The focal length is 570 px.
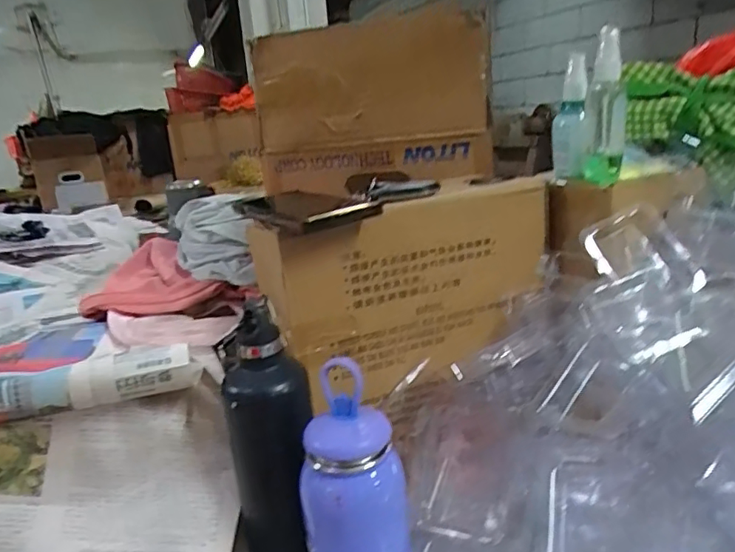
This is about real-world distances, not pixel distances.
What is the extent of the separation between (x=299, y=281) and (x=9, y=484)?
0.294 m

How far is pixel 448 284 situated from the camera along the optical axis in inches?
22.14

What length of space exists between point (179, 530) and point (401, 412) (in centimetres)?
22.6

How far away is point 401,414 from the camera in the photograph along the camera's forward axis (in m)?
0.565

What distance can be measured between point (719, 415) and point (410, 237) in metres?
0.283

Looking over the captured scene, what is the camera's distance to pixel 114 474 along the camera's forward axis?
494 mm

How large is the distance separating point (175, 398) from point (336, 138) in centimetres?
44.0

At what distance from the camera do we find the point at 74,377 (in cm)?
44.0

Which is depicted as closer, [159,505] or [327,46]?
[159,505]

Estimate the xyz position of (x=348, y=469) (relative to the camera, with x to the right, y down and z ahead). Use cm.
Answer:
(-1.3, 13.0, 38.0)

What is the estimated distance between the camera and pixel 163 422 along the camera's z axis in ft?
1.664

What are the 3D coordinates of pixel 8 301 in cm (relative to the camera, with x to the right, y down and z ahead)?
(-53.6, 3.8, 84.5)

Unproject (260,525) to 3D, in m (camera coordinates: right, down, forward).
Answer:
(-0.092, 0.216, 0.489)

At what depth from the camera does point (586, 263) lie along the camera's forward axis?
1.582 ft

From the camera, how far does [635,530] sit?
387 millimetres

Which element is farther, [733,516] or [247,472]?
[247,472]

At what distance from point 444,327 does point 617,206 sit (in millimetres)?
199

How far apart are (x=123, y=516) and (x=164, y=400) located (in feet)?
0.328

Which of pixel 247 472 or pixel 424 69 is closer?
pixel 247 472

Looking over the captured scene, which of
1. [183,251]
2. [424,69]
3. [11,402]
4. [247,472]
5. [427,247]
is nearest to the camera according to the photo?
[11,402]

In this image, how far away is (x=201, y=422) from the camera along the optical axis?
51.7cm

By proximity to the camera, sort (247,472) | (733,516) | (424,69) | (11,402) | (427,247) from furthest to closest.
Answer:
(424,69)
(427,247)
(247,472)
(11,402)
(733,516)

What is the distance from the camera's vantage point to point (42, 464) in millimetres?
480
